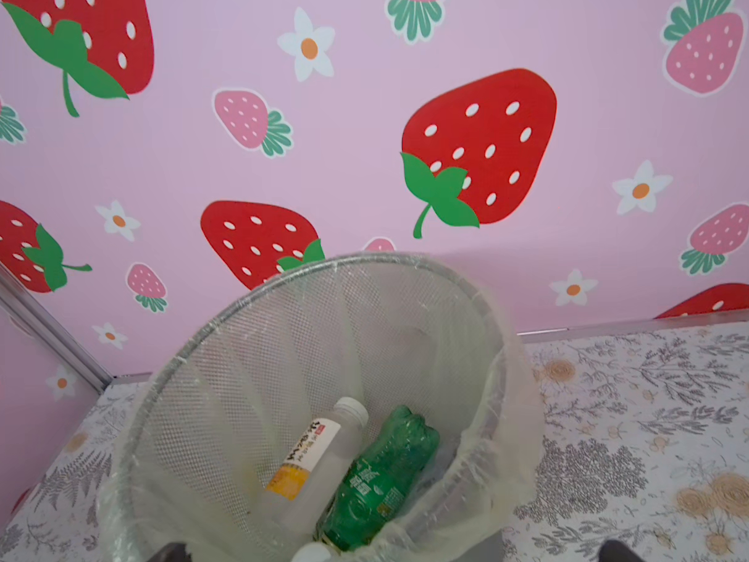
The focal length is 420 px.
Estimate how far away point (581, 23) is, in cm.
40.8
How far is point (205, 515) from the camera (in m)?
0.310
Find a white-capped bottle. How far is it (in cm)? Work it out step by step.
Pixel: (295, 498)
Opposite edges: (274, 538), (353, 399)
Size in pixels = √((353 - 274)² + (538 - 399)²) = 160 px
Actual size ≈ 15.1 cm
Distance = focal length · actual size / size in pixels = 420 · 15.1 / 160 = 39.6 cm
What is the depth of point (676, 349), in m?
0.557
